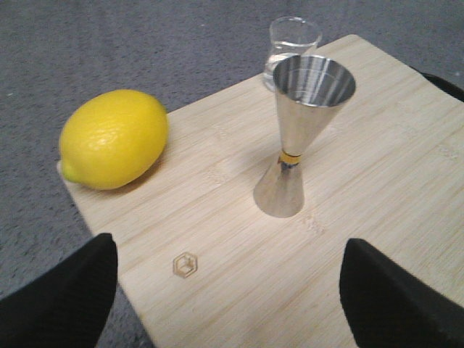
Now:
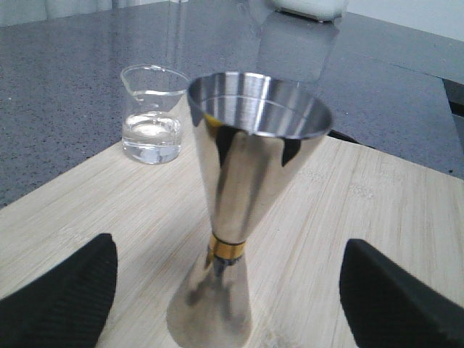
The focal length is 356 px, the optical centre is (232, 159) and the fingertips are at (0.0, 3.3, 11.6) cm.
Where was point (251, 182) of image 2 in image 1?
[297, 125]
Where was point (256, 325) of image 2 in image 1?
[303, 210]
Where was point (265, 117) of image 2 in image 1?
[322, 83]
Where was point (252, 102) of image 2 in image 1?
[316, 73]
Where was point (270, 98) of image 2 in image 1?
[327, 71]
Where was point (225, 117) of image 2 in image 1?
[298, 82]
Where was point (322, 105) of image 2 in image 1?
[353, 80]
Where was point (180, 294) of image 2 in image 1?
[263, 178]
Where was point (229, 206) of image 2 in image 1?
[287, 134]
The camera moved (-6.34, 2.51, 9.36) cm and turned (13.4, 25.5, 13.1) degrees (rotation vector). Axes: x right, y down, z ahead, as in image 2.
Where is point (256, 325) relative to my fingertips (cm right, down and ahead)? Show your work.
Match in image 1: (303, 210)
Lens distortion: small
With the camera's turn undone = (303, 210) rotated by (-13.4, -25.5, -13.1) degrees = (163, 301)
Shift in x = 163 − 256 = -93 px
Pixels from centre = 163 − 232 = -69 px
Depth = (focal length × move right − pixels from centre × move ahead) / shift = (356 × (-6.34) − (-69) × 9.36) / (-93) = (-2257.04 − (-645.84)) / (-93) = -1611.2 / (-93) = 17.3 cm
Right of the camera = (x − centre x) × depth / focal length = (256 − 232) × 17.3 / 356 = 1.2 cm
Down from the camera = (y − centre y) × depth / focal length = (325 − 159) × 17.3 / 356 = 8.1 cm
Offset = (right, down, depth) − fingertips = (1.2, 8.1, 17.3) − (0.0, 3.3, 11.6) = (1.2, 4.8, 5.7) cm
Between the fingers? no
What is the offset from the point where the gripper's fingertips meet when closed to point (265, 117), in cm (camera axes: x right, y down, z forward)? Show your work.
Match in image 1: (322, 83)
Lens distortion: small
With the camera's turn undone = (322, 83) rotated by (-13.4, -25.5, -13.1) degrees = (152, 168)
Shift in x = 152 − 265 = -113 px
Pixels from centre = 152 − 232 = -80 px
Depth = (focal length × move right − pixels from centre × move ahead) / shift = (356 × (-6.34) − (-80) × 9.36) / (-113) = (-2257.04 − (-748.8)) / (-113) = -1508.24 / (-113) = 13.3 cm
Right of the camera = (x − centre x) × depth / focal length = (265 − 232) × 13.3 / 356 = 1.2 cm
Down from the camera = (y − centre y) × depth / focal length = (117 − 159) × 13.3 / 356 = -1.6 cm
Offset = (right, down, depth) − fingertips = (1.2, -1.6, 13.3) − (0.0, 3.3, 11.6) = (1.2, -4.9, 1.7) cm
Between the fingers? no
